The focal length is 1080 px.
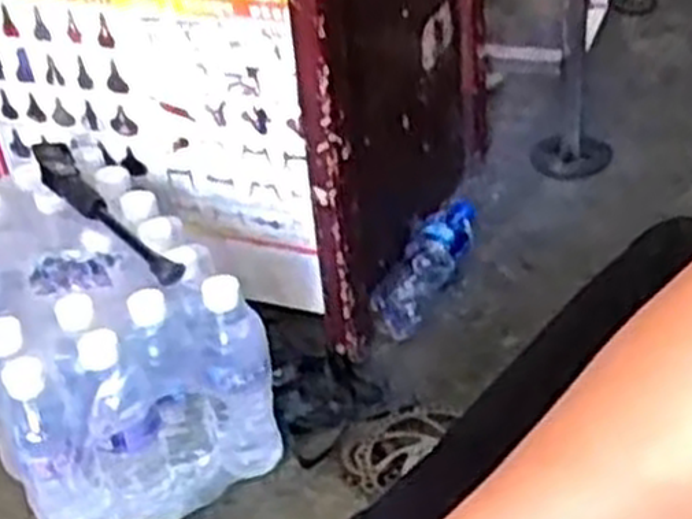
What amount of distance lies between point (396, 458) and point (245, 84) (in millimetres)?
389

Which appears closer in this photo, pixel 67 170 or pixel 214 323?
pixel 214 323

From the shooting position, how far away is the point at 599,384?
37.2 centimetres

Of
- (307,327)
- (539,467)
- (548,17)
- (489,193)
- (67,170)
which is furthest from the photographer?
(548,17)

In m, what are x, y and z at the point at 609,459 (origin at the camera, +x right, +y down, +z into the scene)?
(0.088, 0.067, 0.357)

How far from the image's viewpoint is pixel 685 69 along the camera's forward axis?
5.434ft

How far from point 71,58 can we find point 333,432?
47.1cm

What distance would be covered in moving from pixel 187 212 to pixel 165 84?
0.15 meters

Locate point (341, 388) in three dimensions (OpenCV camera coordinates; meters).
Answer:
(-0.004, 0.134, 1.113)

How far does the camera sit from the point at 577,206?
1.39 m

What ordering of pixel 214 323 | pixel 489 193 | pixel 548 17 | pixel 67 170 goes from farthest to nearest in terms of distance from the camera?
pixel 548 17 > pixel 489 193 > pixel 67 170 > pixel 214 323

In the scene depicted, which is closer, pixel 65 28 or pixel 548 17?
pixel 65 28

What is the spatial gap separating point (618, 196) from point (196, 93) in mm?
572

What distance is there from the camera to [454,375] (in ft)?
3.64

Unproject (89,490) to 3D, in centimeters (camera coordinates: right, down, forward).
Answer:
(-22.3, 20.1, 92.8)

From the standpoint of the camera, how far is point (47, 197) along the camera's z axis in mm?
1085

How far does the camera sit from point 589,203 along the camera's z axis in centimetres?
135.8

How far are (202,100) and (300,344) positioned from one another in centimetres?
29.7

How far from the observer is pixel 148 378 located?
915mm

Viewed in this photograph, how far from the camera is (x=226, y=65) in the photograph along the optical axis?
3.421 feet

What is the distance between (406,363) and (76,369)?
391mm

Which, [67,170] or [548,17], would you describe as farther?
[548,17]

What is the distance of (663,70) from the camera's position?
164.6 centimetres
